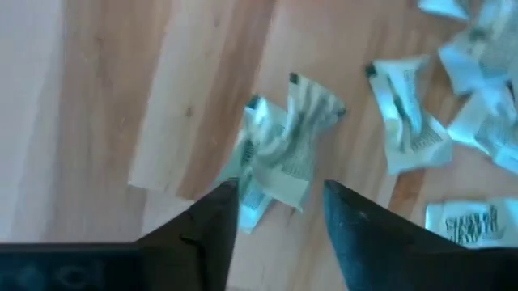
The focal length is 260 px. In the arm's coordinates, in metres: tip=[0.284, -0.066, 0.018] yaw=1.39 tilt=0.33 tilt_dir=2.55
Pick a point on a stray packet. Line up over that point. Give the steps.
Stray packet: at (418, 141)
Going straight down, the gripper lands at: (282, 191)
Gap right in the image ≈ 0.074 m
Gap up in the image ≈ 0.021 m
Image right, in the arm's axes = (cos(yaw), sin(yaw)) = (cos(1.39), sin(1.39)) = (0.180, 0.984)
Image up, in the arm's axes = (-sin(yaw), cos(yaw)) = (-0.984, 0.180)
Move = gap right × image right + gap up × image up = 0.074 × (0.180, 0.984) + 0.021 × (-0.984, 0.180) = (-0.007, 0.077) m
Target = tip + move = (0.284, -0.066) + (-0.007, 0.077) = (0.277, 0.011) m
Distance to move = √((-0.007)² + 0.077²) = 0.077 m
Lined up already (within 0.02 m)? 0.077 ≥ 0.02, so no
